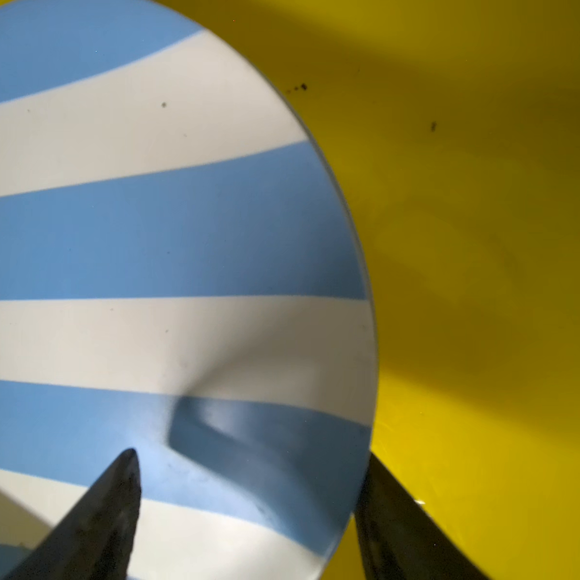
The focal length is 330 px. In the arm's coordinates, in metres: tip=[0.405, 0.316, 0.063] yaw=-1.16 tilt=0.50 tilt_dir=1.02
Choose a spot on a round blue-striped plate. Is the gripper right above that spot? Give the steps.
Round blue-striped plate: at (101, 252)
Where the gripper would land: (245, 466)
Gap right in the picture ≈ -0.044 m
Gap up in the picture ≈ 0.059 m
Picture right, in the arm's axes = (cos(yaw), sin(yaw)) = (cos(-1.16), sin(-1.16)) = (0.399, -0.917)
Picture up, in the arm's axes = (-sin(yaw), cos(yaw)) = (0.917, 0.399)
Move = gap right · picture right + gap up · picture up = -0.044 · (0.399, -0.917) + 0.059 · (0.917, 0.399) = (0.037, 0.064) m
New position = tip + move = (0.405, 0.316) + (0.037, 0.064) = (0.442, 0.380) m
Distance to move = √(0.037² + 0.064²) = 0.074 m
Lined up (within 0.02 m)? 0.074 ≥ 0.02, so no
